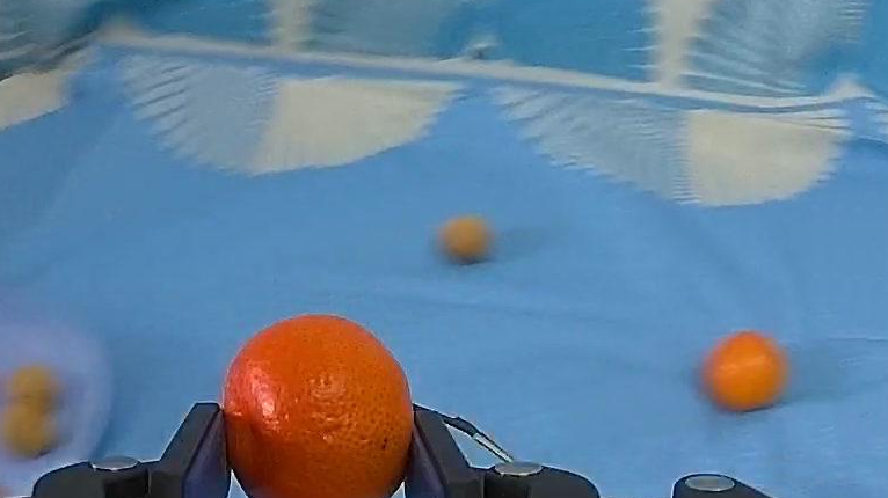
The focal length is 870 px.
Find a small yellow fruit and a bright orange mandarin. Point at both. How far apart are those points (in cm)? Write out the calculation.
Small yellow fruit: pixel (466, 240), depth ≈ 47.3 cm
Bright orange mandarin: pixel (318, 402), depth ≈ 12.3 cm
Gap across the image ≈ 8.2 cm
Depth gap = 47.3 - 12.3 = 35.0 cm
Total distance = √(gap across the image² + depth gap²) = √(8.2² + 35.0²) = 35.9 cm
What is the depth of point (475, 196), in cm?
53.1
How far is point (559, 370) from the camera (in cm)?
40.7
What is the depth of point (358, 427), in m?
0.122
